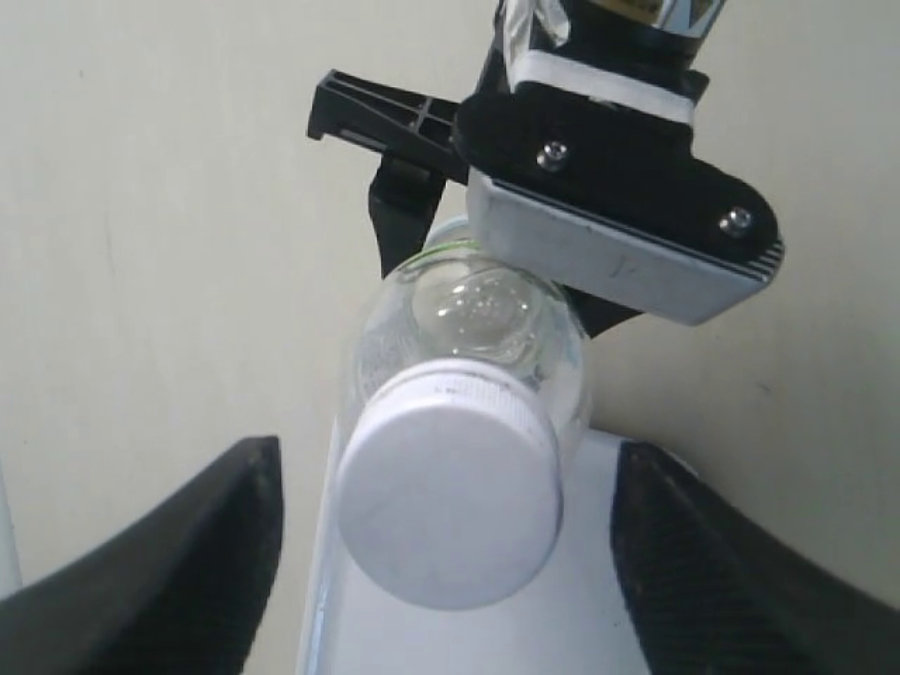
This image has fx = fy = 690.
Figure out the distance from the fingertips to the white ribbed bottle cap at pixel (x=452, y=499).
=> From the fingertips, the distance to the white ribbed bottle cap at pixel (x=452, y=499) comes to 1.0 centimetres.
